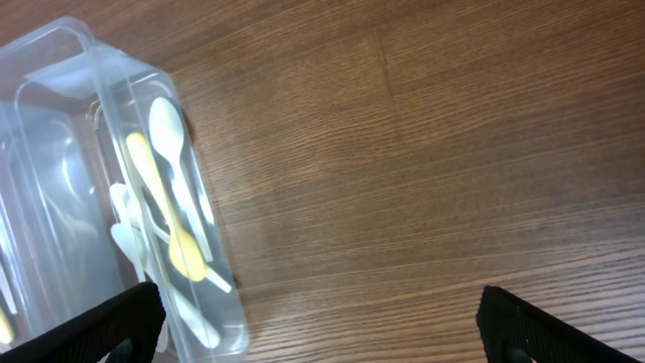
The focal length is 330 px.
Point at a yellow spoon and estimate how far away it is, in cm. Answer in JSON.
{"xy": [184, 250], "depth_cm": 32.4}
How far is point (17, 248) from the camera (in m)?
0.382
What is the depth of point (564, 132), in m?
0.246
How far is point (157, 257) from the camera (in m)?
0.332
